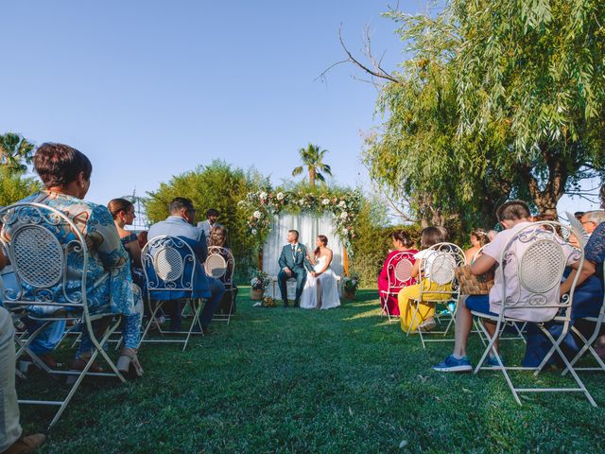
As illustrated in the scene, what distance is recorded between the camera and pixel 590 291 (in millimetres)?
3086

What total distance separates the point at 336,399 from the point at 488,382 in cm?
125

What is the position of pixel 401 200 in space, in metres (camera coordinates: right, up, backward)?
(3.03, 0.80, -11.81)

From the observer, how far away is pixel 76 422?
2086mm

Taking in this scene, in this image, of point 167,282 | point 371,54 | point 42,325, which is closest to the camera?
point 42,325

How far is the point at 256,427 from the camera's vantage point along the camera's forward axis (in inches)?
80.3

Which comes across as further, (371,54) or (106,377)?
(371,54)

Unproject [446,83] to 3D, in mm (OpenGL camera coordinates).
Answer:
(2950, 2931, -7883)

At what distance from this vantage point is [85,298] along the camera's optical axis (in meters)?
2.29

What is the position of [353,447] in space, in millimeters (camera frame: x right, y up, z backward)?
(242, -1055, -1842)

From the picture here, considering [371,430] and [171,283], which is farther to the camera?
[171,283]

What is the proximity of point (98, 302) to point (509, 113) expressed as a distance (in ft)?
26.2

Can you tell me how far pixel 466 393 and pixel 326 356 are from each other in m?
1.37

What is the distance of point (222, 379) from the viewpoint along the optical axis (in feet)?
9.43

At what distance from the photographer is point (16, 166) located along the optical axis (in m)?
26.1

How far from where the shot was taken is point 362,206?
14.5 metres

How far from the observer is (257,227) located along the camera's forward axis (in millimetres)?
11984

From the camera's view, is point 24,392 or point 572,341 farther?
point 572,341

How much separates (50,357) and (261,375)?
1.64 meters

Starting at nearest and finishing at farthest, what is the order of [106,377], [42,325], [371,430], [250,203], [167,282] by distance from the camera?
[371,430] < [42,325] < [106,377] < [167,282] < [250,203]

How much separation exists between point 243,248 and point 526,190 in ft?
33.5

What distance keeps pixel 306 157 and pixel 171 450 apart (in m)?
32.8

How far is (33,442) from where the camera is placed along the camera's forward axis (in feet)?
5.73
